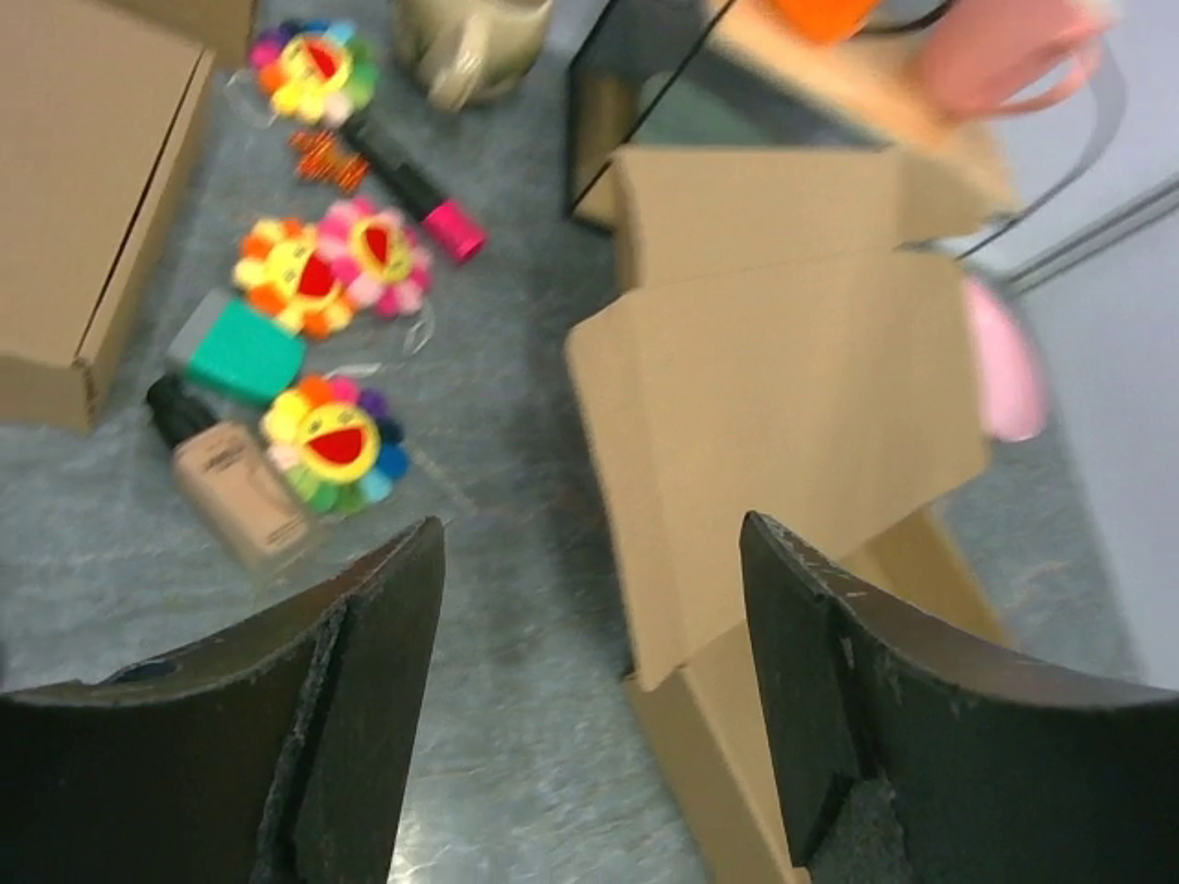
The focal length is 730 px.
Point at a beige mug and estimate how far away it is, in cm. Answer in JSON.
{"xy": [468, 50], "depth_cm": 42.3}
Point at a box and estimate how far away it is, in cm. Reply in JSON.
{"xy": [100, 148], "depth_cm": 29.9}
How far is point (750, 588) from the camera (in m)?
0.14
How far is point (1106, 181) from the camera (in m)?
0.79
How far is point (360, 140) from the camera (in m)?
0.44
